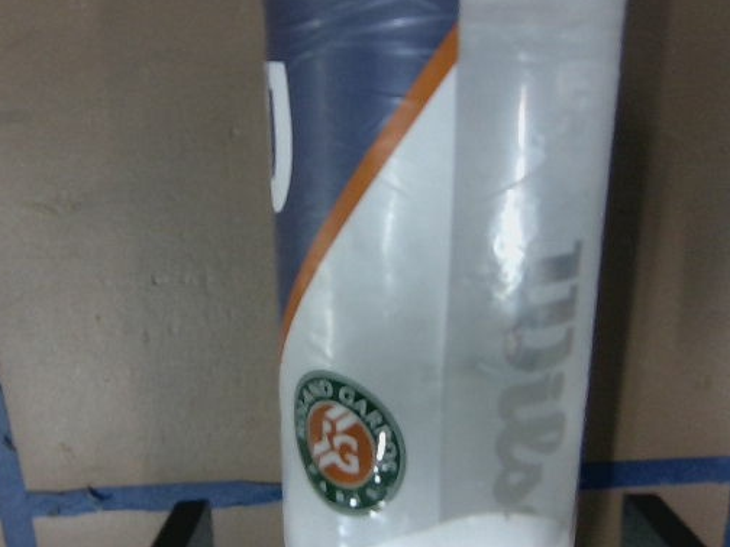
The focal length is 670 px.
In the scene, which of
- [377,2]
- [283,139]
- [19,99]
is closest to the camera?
[377,2]

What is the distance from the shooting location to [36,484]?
0.694 ft

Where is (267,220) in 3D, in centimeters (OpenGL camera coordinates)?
(-2.8, 1.5, -19.0)

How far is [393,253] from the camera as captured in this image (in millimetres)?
122

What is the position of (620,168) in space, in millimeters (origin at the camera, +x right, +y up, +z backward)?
(72, 30, -189)

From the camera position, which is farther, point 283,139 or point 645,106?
point 645,106

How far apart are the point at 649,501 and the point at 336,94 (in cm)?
10.5

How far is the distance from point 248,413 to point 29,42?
0.120 m

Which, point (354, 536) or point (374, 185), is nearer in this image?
point (374, 185)

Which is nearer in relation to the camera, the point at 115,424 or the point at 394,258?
the point at 394,258

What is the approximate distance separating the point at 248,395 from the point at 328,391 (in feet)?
0.256

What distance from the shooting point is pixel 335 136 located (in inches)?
4.77

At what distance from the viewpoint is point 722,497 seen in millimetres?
222

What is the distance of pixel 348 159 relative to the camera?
0.397ft

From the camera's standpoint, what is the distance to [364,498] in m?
0.137

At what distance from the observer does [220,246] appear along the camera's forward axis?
192 mm

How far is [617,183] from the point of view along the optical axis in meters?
0.190

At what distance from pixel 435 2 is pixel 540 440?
8.6 cm

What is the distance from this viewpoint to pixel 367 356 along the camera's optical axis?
128 mm

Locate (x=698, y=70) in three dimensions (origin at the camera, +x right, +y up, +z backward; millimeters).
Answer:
(91, 56, -182)

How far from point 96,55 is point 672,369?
0.625 ft

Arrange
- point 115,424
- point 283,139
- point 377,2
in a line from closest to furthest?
point 377,2, point 283,139, point 115,424

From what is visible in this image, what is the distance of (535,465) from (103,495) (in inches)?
5.68
